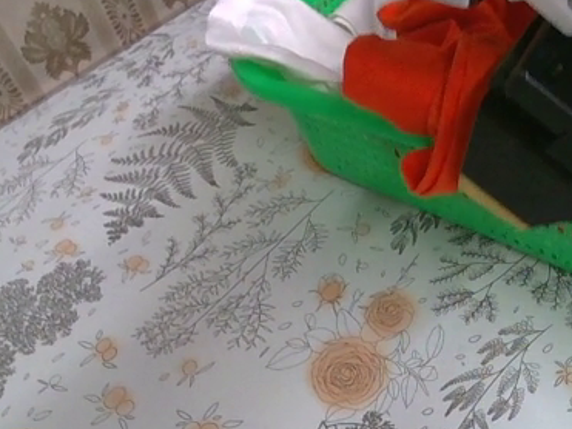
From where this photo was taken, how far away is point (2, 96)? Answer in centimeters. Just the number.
57

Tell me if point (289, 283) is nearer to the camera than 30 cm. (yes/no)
No

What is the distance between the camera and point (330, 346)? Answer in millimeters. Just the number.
324

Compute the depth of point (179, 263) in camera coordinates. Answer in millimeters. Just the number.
390

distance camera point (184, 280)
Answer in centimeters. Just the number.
38

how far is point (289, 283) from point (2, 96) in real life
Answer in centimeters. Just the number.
37

